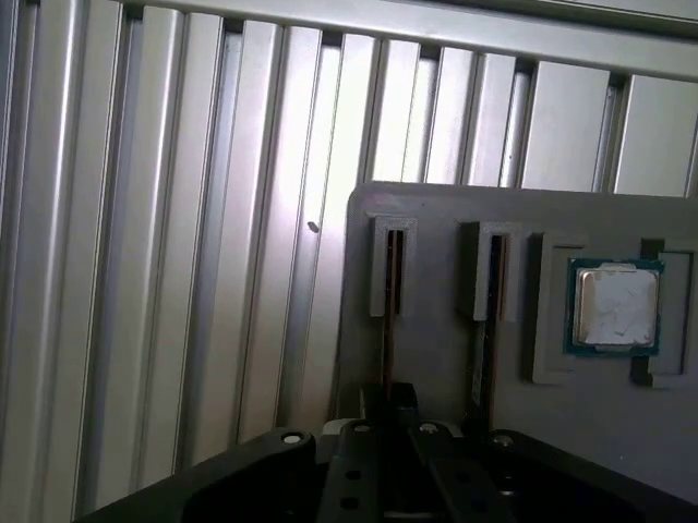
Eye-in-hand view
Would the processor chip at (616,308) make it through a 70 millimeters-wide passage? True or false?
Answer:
true
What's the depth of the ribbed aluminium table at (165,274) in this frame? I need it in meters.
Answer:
About 0.173 meters.
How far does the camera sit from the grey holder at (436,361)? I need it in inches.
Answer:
The depth is 6.7 inches.
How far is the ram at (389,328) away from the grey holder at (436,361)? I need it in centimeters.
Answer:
~2.4 centimeters
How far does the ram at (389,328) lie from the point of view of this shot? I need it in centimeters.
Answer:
I'd estimate 16.6 centimeters.
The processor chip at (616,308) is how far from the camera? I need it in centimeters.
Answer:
About 16.0 centimeters.
